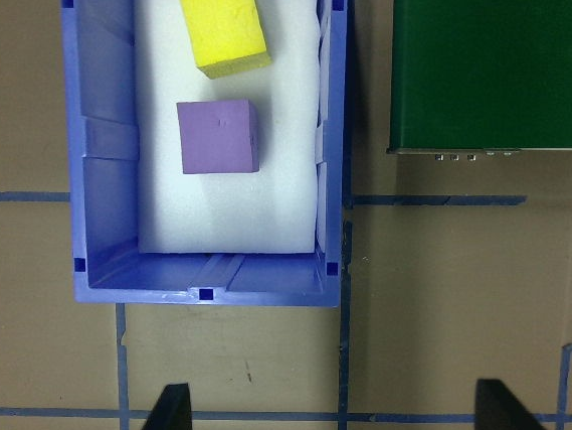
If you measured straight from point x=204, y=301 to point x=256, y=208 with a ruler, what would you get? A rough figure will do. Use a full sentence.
The actual distance between point x=204, y=301 and point x=256, y=208 is close to 13 cm.
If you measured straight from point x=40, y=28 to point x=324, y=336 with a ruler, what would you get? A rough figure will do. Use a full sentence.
The actual distance between point x=40, y=28 and point x=324, y=336 is close to 43 cm.
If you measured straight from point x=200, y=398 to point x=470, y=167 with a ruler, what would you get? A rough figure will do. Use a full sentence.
The actual distance between point x=200, y=398 and point x=470, y=167 is close to 38 cm.
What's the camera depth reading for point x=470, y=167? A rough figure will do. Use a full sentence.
From the lens, point x=470, y=167 is about 47 cm away.
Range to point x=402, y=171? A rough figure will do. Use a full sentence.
Seen from the camera, point x=402, y=171 lies at a depth of 48 cm.
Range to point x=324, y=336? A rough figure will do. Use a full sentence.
The depth of point x=324, y=336 is 50 cm.
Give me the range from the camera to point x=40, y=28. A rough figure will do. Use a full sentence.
Along the camera's viewing axis, point x=40, y=28 is 47 cm out.
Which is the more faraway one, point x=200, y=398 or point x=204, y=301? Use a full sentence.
Comparing point x=200, y=398 with point x=204, y=301, the object at greater depth is point x=200, y=398.
